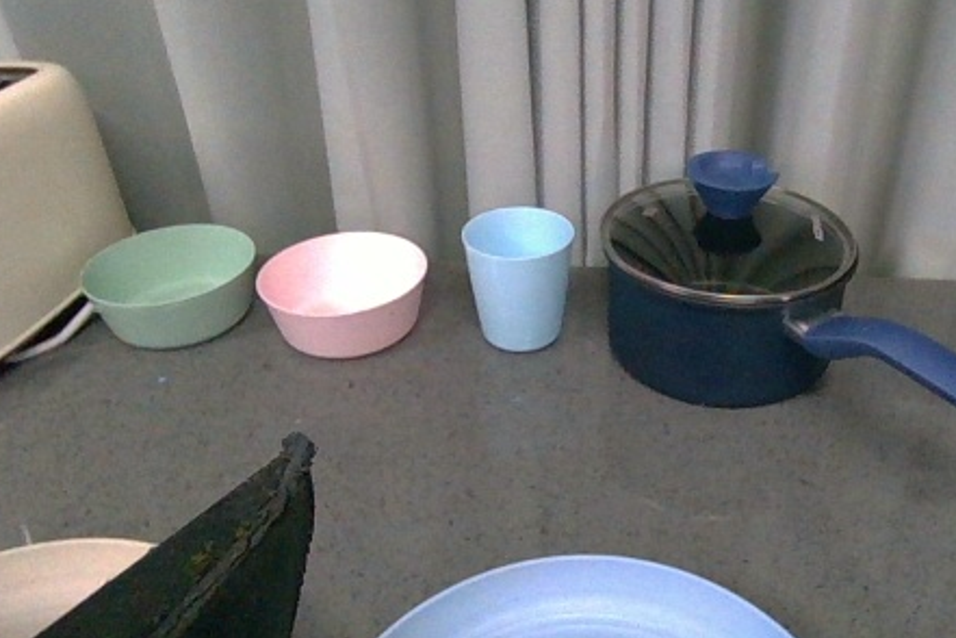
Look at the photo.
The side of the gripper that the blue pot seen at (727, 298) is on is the right.
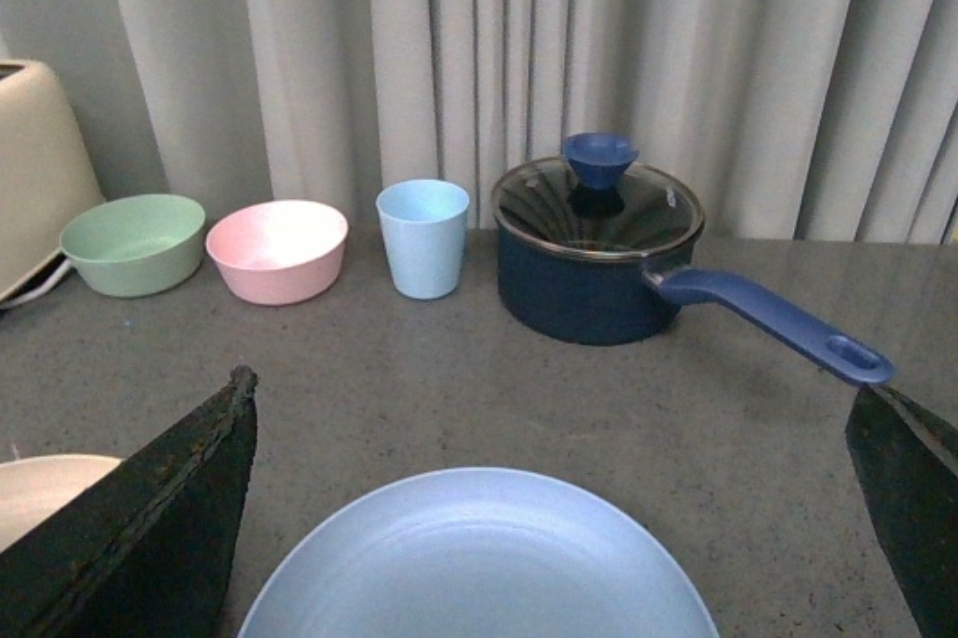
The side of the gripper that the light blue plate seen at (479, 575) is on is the left.
